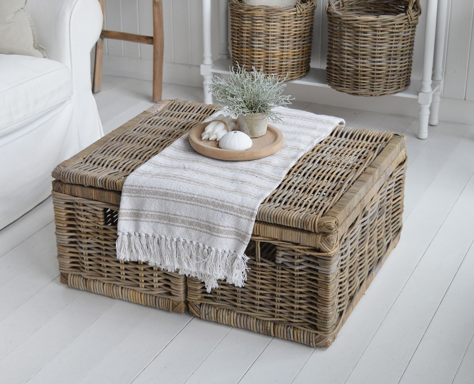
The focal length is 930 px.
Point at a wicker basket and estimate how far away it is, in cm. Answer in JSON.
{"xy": [316, 241], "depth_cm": 215.5}
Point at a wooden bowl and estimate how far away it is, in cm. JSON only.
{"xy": [236, 155], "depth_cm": 236.5}
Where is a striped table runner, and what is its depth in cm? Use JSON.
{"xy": [207, 202], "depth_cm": 223.2}
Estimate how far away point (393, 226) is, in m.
2.640
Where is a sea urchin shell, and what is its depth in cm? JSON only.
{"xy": [235, 141], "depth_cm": 237.1}
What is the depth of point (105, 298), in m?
2.486
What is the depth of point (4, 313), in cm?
243.6
